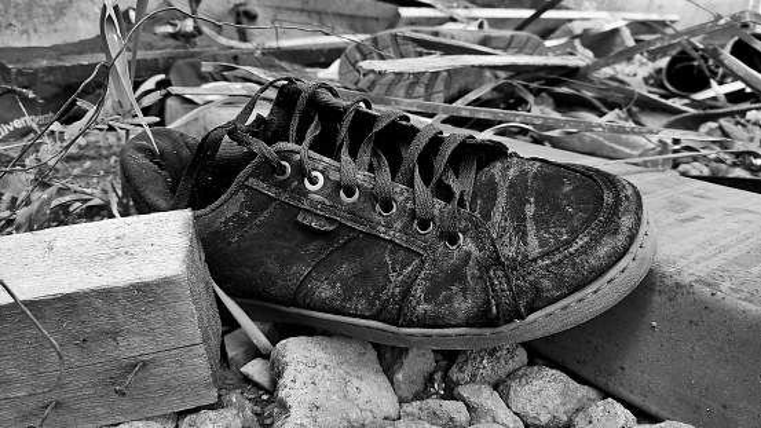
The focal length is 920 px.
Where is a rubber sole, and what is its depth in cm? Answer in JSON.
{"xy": [486, 336], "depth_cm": 46.1}
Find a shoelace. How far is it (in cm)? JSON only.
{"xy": [359, 163], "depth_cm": 48.9}
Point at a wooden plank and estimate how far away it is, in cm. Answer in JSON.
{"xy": [520, 15], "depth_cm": 103.7}
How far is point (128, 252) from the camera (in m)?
0.45
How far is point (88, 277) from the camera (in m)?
0.43
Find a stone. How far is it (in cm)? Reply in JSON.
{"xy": [487, 365], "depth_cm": 49.4}
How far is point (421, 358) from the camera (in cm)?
49.9
